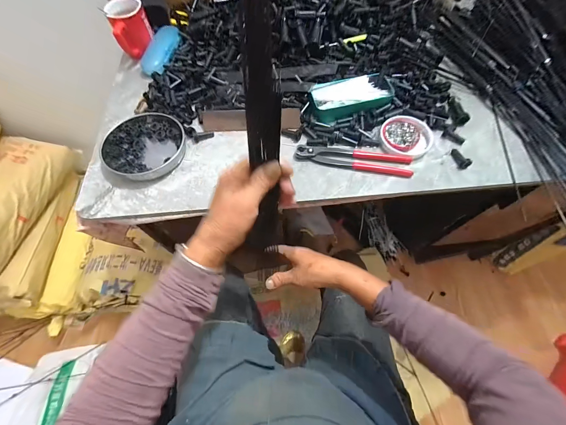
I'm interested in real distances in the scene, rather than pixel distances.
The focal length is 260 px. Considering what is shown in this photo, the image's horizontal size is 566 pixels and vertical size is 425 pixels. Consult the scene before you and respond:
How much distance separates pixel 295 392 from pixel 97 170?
494 mm

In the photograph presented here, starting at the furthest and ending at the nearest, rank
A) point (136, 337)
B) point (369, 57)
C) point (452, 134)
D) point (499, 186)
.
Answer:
point (369, 57), point (452, 134), point (499, 186), point (136, 337)

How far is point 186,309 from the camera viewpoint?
10.94 inches

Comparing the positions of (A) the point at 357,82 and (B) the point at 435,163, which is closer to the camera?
(B) the point at 435,163

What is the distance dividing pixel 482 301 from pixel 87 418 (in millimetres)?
1359

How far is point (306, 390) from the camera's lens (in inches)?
15.38

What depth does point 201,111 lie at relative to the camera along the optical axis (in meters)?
0.516

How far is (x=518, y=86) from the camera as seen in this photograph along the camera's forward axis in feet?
1.693

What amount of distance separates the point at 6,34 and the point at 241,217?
1477 millimetres

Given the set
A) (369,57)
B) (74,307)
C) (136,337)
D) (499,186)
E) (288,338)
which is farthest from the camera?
(74,307)

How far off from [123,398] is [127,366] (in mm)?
30

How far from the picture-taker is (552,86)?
1.596 feet

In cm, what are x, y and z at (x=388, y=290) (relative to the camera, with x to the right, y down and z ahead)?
(14.0, 10.3, 34.3)

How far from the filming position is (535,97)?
50.5 cm

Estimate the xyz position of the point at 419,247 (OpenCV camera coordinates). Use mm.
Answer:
(587, 150, 1116)

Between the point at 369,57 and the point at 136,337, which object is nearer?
the point at 136,337

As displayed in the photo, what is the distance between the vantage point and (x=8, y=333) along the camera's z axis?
3.684 feet

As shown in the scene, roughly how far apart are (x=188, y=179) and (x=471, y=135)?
53.4cm

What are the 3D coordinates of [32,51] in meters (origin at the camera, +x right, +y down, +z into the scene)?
(-1.077, -0.693, 1.115)

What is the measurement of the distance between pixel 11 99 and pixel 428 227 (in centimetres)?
189.9

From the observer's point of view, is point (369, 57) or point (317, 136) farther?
point (369, 57)

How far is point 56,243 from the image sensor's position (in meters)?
1.045

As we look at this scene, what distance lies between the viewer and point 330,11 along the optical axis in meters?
0.556
